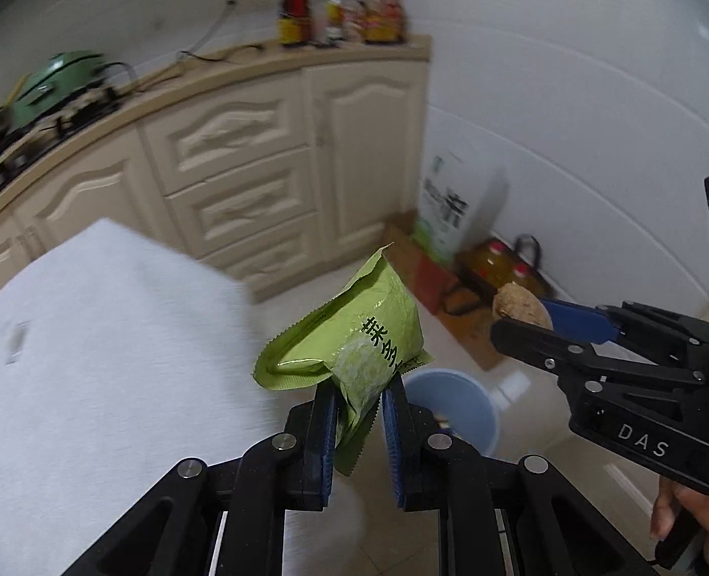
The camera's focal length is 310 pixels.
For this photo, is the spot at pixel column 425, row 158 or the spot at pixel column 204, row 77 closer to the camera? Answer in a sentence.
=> Of the spot at pixel column 425, row 158 and the spot at pixel column 204, row 77, nearest the camera position is the spot at pixel column 204, row 77.
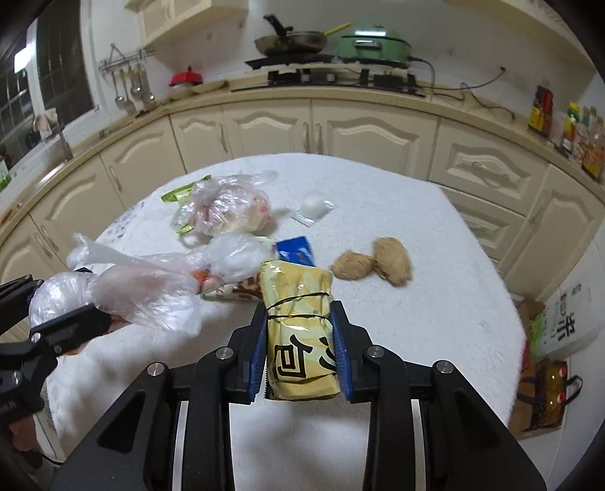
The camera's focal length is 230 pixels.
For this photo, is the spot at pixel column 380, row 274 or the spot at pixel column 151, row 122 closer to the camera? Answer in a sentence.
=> Of the spot at pixel column 380, row 274 and the spot at pixel column 151, row 122, nearest the camera position is the spot at pixel column 380, row 274.
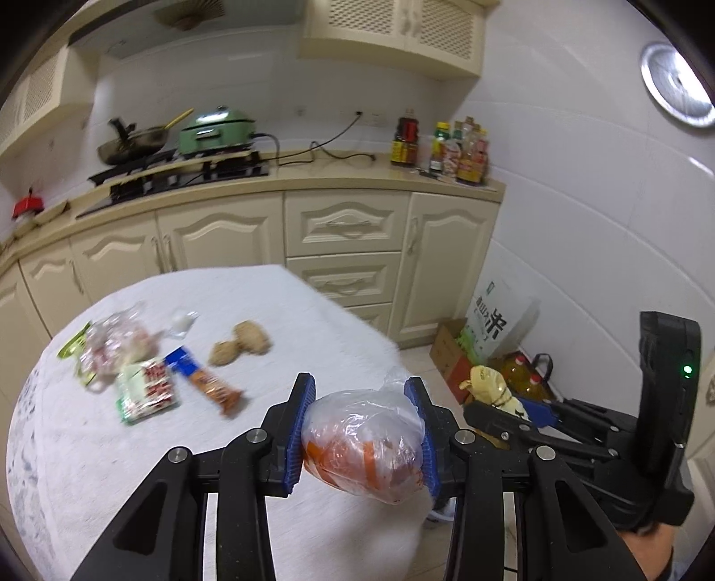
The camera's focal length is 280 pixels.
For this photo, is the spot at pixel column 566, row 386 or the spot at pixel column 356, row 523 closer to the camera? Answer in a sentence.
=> Of the spot at pixel column 566, row 386 and the spot at pixel column 356, row 523, nearest the camera position is the spot at pixel column 356, row 523.
